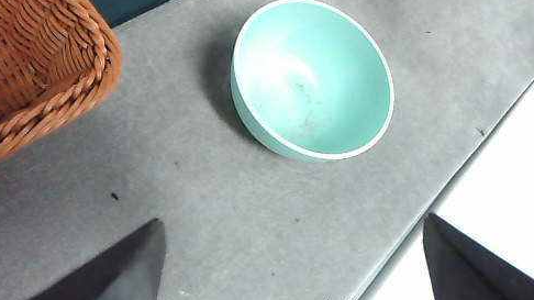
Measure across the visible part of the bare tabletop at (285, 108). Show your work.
Physical size ≈ 25.2 cm
Opposite edges: (171, 1), (411, 226)
Apparent size = √((411 - 171)² + (226 - 1)²) = 329 px
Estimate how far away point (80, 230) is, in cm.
29.3
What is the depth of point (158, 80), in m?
0.349
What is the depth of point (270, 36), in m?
0.381
